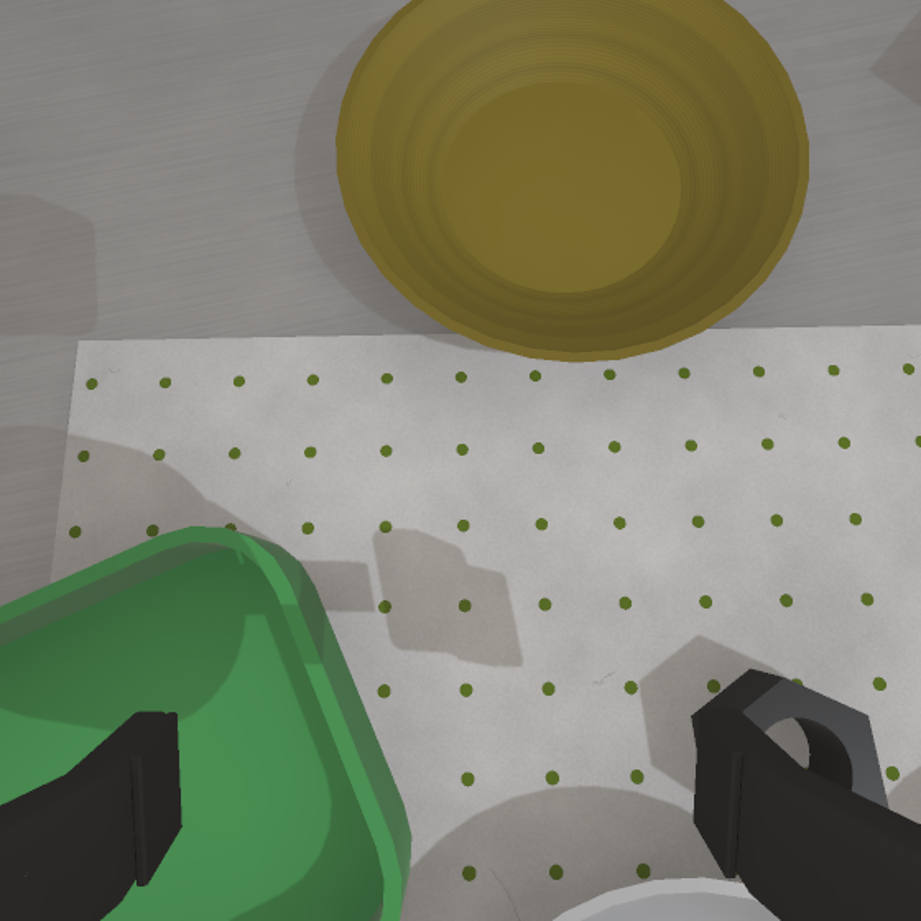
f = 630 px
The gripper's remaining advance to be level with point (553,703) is 2.2 inches.
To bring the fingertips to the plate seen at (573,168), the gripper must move 1.8 inches to the right, 5.8 inches up and 4.1 inches forward.
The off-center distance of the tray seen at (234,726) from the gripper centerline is 2.3 inches to the left.
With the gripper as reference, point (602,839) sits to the right.
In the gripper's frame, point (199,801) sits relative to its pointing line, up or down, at 1.5 inches down.
